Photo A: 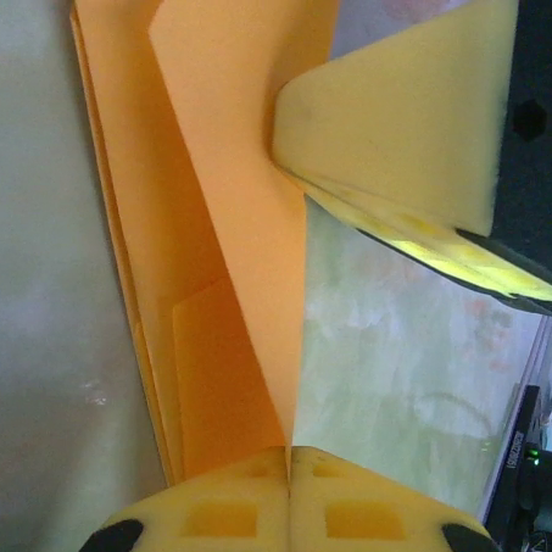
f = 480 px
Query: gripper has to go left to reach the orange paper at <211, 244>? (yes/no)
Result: Yes
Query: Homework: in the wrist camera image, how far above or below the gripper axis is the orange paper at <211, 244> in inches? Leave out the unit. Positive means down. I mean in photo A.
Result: -1.6
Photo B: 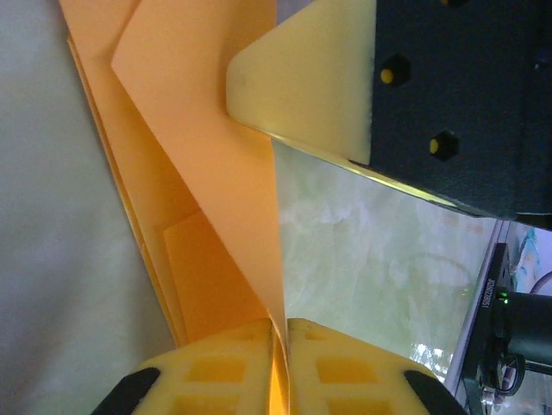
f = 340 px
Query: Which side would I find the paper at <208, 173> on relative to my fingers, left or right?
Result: left
